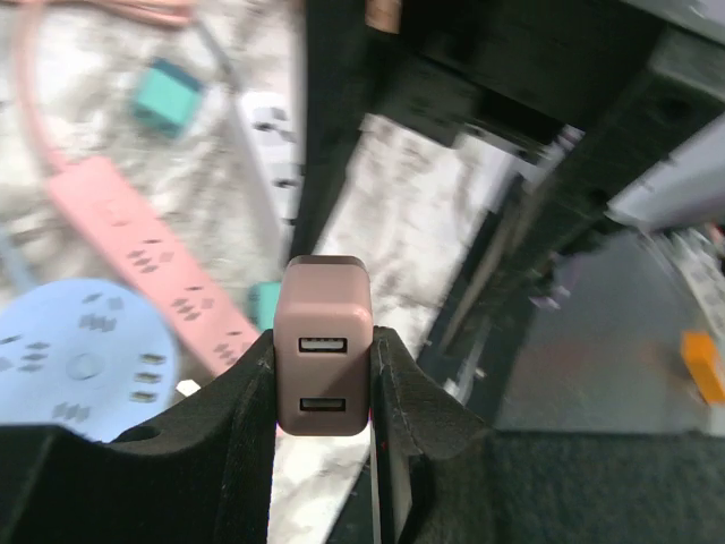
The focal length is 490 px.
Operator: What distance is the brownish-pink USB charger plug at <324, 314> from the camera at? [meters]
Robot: about 0.123m
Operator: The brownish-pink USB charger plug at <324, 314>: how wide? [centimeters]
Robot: about 2.4cm
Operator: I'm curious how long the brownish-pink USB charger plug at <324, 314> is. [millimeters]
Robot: about 51mm
